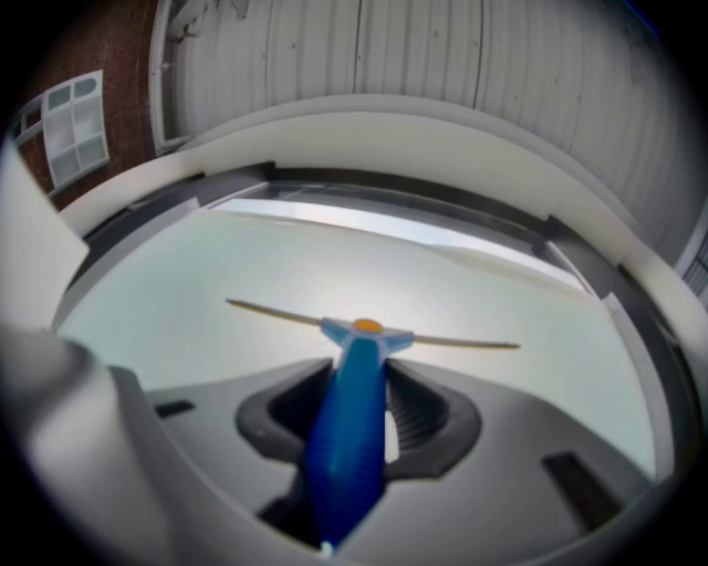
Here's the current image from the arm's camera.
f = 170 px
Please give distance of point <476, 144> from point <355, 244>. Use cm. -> 79.7 cm
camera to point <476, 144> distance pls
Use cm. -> 53.8 cm
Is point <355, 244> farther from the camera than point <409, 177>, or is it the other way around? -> Point <409, 177>
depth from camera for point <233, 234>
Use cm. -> 34.9 cm
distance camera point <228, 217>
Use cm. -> 43.8 cm
